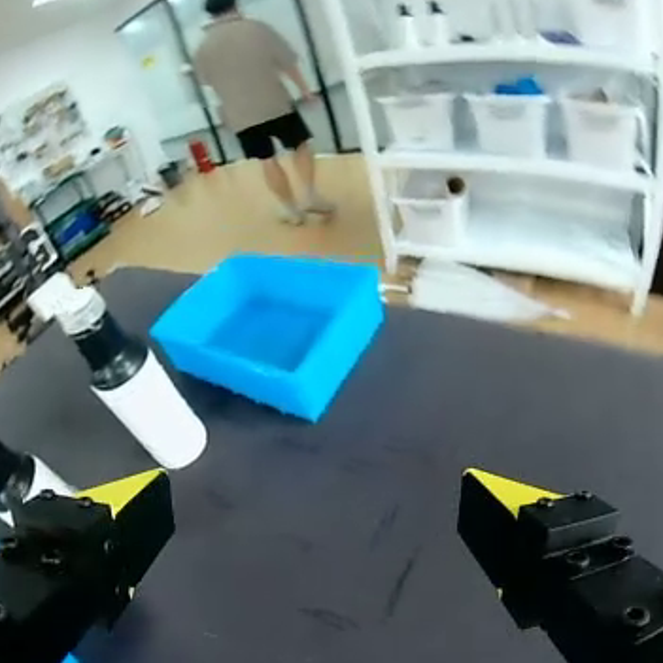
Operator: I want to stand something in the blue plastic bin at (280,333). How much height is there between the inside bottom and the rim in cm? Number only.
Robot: 6.9
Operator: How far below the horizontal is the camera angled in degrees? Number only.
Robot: 40
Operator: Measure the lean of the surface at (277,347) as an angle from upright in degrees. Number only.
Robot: 89
